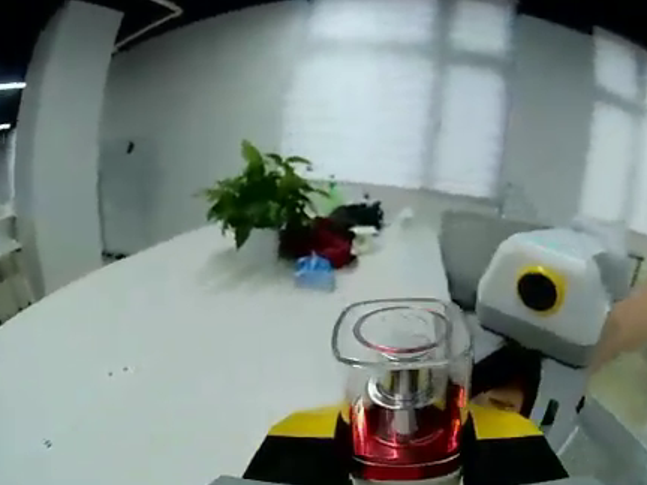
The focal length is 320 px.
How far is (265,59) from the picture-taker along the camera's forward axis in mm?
2206

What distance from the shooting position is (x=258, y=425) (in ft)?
1.247

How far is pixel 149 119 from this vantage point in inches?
99.12

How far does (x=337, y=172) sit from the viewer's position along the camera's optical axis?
2276 millimetres

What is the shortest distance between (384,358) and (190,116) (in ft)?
9.390

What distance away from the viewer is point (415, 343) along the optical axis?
0.082 m

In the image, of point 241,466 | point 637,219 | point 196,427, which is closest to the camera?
point 241,466

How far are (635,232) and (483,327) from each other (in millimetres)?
2638

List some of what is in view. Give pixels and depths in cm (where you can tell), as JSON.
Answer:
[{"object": "potted plant", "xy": [271, 196], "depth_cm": 95.0}, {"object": "white table", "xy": [110, 400]}, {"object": "white bottle", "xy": [403, 346], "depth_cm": 8.2}]

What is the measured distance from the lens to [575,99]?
62.36 inches

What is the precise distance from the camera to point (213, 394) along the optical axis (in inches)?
17.19

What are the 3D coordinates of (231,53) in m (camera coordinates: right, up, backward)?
(-0.860, 1.579, -2.253)

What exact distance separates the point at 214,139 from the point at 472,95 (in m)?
1.997

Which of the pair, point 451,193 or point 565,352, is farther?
point 451,193

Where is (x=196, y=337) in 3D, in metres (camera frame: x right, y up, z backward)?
(-0.266, -0.182, -0.589)

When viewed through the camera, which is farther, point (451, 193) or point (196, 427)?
point (451, 193)

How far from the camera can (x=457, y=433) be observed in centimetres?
7.5

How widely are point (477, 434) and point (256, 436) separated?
14.83 inches
